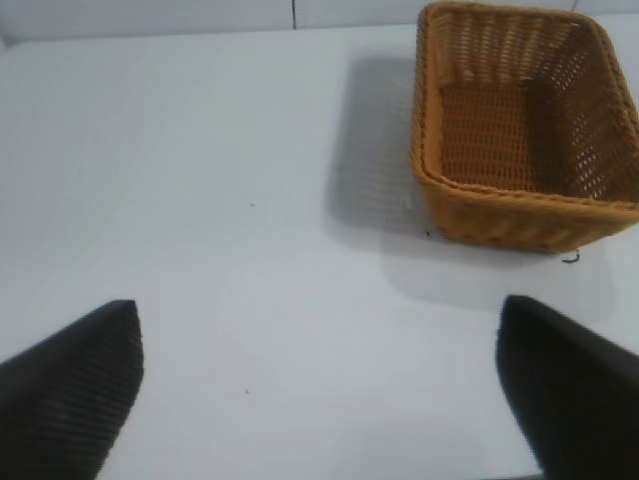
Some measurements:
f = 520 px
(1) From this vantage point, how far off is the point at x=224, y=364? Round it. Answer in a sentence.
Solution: Measured from the camera, the point at x=224, y=364 is 40 cm away.
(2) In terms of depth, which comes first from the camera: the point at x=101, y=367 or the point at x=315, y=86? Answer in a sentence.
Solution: Of the point at x=101, y=367 and the point at x=315, y=86, nearest the camera position is the point at x=101, y=367.
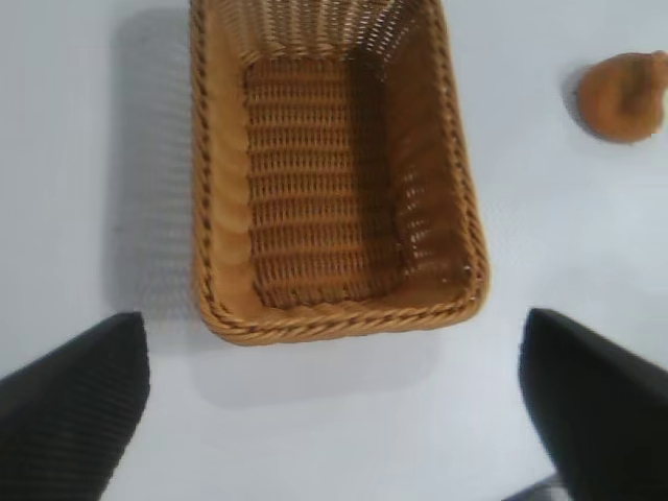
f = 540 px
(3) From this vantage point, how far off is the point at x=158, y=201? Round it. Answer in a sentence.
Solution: Measured from the camera, the point at x=158, y=201 is 43 cm away.
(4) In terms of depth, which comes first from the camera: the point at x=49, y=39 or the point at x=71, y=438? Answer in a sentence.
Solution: Of the point at x=49, y=39 and the point at x=71, y=438, nearest the camera position is the point at x=71, y=438.
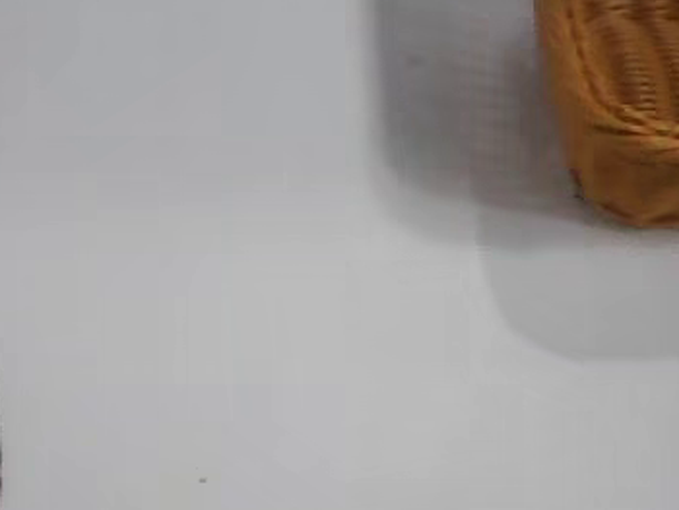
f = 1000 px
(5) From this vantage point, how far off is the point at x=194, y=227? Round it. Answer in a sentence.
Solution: Measured from the camera, the point at x=194, y=227 is 45 cm away.
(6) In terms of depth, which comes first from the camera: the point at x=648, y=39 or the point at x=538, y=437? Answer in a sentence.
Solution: Of the point at x=648, y=39 and the point at x=538, y=437, nearest the camera position is the point at x=538, y=437.
